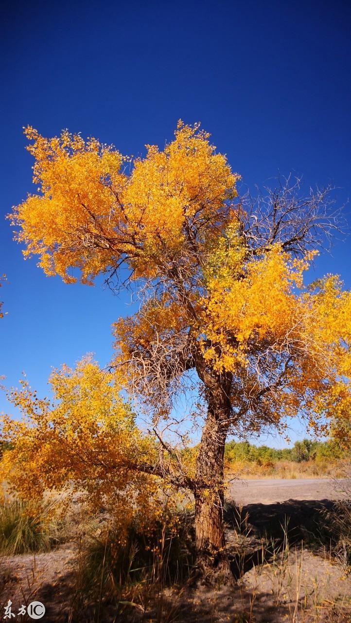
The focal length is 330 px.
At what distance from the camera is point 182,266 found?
8398 millimetres

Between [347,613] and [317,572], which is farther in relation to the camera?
[317,572]

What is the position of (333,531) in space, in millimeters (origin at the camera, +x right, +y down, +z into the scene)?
(4167, 5781, 8664)

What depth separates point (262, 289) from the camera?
7.12m

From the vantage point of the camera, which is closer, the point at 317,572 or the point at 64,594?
the point at 64,594

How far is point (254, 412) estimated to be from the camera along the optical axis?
7.81m

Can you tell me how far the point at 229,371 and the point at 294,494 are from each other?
839 centimetres

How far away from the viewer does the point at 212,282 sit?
736cm

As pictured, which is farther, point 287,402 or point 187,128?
point 187,128

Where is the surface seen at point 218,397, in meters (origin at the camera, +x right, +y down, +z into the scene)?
(1.05, 2.13, 8.16)

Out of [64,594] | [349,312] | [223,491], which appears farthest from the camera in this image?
[349,312]

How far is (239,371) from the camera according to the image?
7988 millimetres

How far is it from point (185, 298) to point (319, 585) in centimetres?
646

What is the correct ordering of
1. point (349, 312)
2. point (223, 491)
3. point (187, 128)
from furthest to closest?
point (187, 128) > point (349, 312) > point (223, 491)

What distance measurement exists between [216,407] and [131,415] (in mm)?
2128

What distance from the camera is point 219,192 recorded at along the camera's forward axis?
31.8 ft

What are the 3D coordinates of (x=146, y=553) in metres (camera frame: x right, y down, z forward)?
(-0.63, 5.13, 7.00)

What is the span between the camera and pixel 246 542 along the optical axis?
8516 millimetres

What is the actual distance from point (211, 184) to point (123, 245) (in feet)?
11.1

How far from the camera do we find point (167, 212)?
789 cm

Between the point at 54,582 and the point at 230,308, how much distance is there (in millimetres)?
5929

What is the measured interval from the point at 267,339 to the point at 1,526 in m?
7.48

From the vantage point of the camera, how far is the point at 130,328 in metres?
9.35
